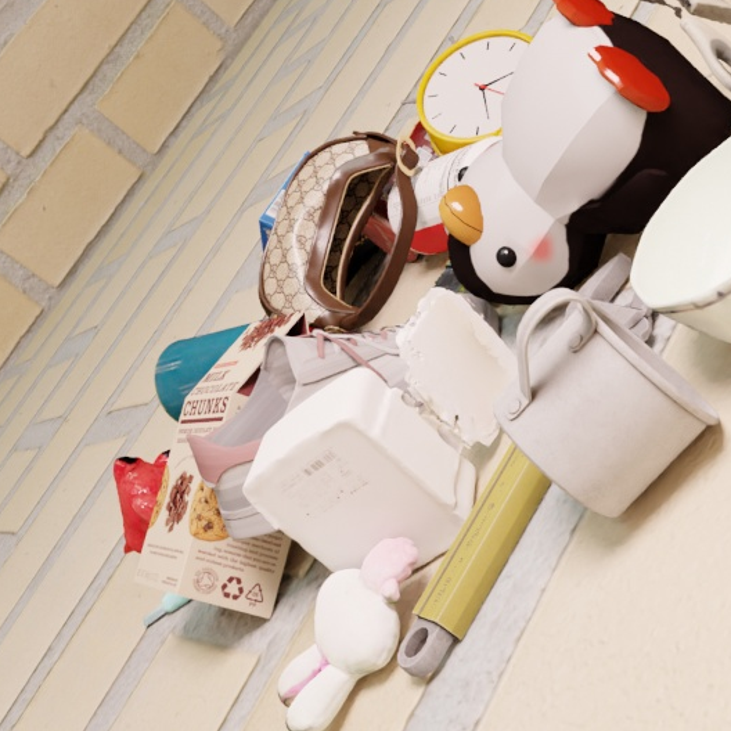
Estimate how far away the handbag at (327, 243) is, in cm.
98.0
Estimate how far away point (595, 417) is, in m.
0.549
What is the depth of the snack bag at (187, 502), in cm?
89.2
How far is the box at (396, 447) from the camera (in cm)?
74.0
